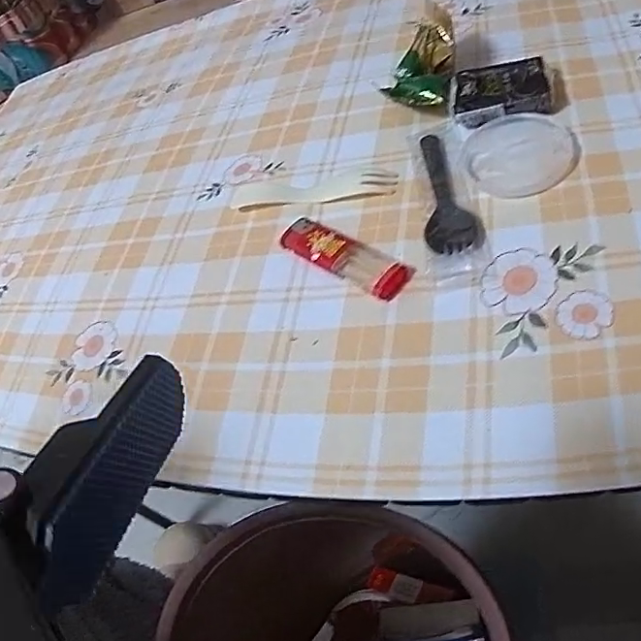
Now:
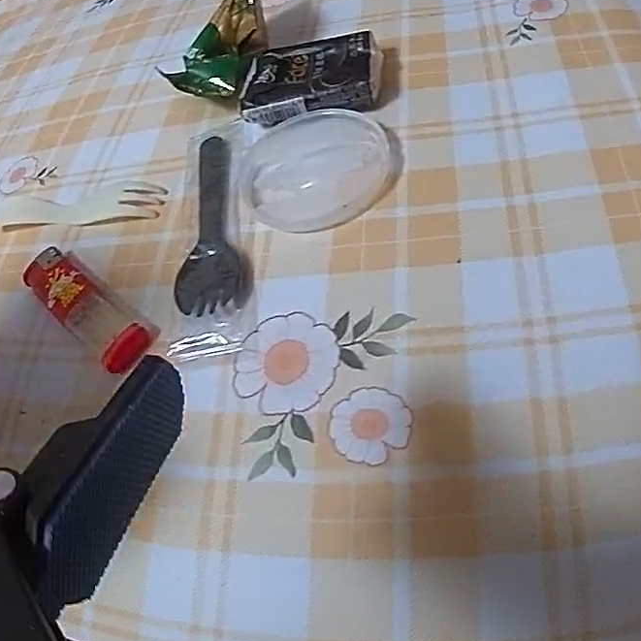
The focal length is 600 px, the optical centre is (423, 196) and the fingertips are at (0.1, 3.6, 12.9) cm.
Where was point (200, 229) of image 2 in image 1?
[436, 199]
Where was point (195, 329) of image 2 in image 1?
[445, 265]
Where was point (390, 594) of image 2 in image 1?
[611, 419]
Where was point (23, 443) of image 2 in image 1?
[298, 361]
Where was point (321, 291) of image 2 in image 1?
[538, 234]
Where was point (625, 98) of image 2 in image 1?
out of view
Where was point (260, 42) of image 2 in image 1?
[452, 65]
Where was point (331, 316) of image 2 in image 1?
[547, 249]
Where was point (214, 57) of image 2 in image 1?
[419, 76]
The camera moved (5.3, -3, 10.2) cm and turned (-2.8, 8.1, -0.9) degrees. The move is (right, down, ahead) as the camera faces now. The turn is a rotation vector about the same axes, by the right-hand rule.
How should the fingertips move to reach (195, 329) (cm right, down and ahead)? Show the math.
Same point in image 1: (445, 265)
Lens distortion: too large to triangulate
Depth ≈ 21.3 cm
Right of the camera ≈ -8.7 cm
Down from the camera ≈ 5.1 cm
From the fingertips = (right, down, depth) - fingertips = (-8.7, 5.1, 21.3) - (0.1, 3.6, 12.9) = (-8.8, 1.5, 8.4) cm
Between the fingers? no
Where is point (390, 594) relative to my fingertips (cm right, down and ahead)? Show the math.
Same point in image 1: (611, 419)
Lens distortion: too large to triangulate
Depth ≈ 14.2 cm
Right of the camera ≈ -1.0 cm
Down from the camera ≈ 11.3 cm
From the fingertips = (right, down, depth) - fingertips = (-1.0, 11.3, 14.2) - (0.1, 3.6, 12.9) = (-1.1, 7.7, 1.3) cm
Between the fingers? no
